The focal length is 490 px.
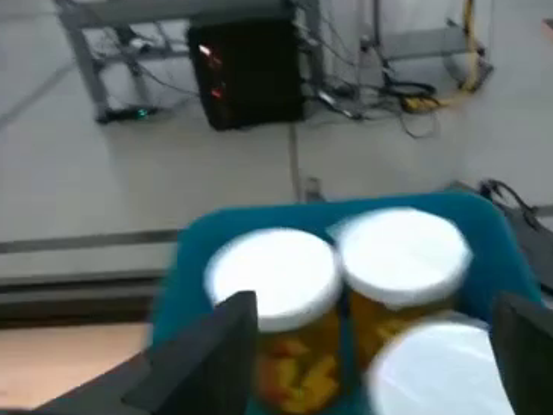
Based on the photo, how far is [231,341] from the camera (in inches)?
3.34

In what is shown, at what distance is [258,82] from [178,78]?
0.847 meters

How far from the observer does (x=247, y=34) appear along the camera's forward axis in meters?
2.214

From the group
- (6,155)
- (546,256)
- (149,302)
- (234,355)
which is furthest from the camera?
(6,155)

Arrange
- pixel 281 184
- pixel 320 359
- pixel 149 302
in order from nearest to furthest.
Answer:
pixel 320 359
pixel 149 302
pixel 281 184

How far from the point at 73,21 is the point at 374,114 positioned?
4.785 feet

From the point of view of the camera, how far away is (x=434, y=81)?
99.29 inches

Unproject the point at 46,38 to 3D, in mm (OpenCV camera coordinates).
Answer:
(-1686, -1244, 3833)

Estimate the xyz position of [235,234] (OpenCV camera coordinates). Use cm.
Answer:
(-1.6, 1.1, 19.9)

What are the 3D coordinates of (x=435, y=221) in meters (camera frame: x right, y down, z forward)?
(0.059, 0.005, 0.176)

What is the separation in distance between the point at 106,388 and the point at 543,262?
20.2 centimetres

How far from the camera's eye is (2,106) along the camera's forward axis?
2.990m

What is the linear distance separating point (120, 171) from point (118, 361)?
206.7 centimetres

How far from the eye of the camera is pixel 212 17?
228.7cm

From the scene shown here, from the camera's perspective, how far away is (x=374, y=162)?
1961mm

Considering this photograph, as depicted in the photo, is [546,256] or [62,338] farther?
[62,338]

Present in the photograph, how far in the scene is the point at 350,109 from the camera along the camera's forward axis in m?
2.355

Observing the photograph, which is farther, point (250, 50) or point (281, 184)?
point (250, 50)

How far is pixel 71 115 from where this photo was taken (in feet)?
9.053

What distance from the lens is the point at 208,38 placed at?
87.88 inches

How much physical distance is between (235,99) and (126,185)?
0.647 m

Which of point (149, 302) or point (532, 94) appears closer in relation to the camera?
point (149, 302)

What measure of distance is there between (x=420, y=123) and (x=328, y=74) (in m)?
0.634
